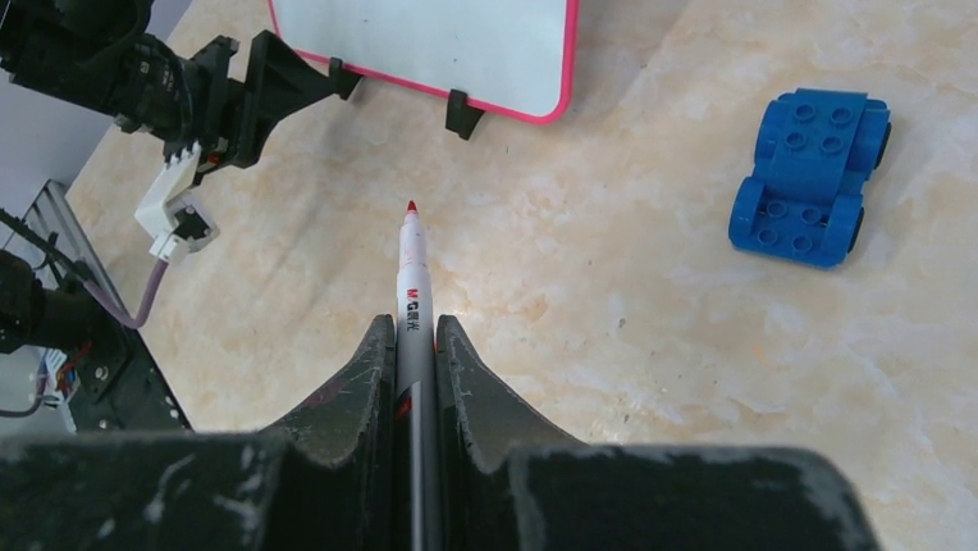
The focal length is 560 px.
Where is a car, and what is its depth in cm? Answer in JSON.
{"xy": [809, 172], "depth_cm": 28.1}
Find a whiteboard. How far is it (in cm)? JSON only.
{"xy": [432, 4], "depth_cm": 40.3}
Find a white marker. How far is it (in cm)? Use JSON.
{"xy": [412, 268], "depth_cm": 15.7}
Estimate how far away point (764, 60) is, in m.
0.344
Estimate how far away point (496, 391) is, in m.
0.093
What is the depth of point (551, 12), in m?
0.337
